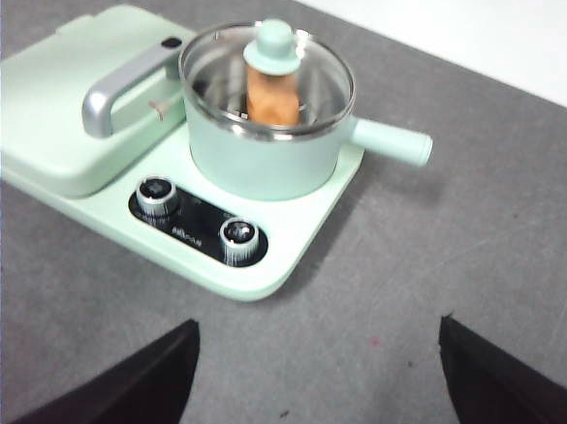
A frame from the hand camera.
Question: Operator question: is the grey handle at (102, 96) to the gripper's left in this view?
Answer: Yes.

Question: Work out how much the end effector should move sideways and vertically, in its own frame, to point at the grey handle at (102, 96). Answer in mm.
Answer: Left: 183 mm, then up: 42 mm.

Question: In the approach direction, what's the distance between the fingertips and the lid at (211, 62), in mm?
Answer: 349 mm.

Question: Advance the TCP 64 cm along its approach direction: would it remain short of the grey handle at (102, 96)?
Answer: No.

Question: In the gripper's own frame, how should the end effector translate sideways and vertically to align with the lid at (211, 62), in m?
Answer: Left: 0.103 m, then up: 0.068 m.

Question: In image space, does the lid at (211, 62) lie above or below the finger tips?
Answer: Above.

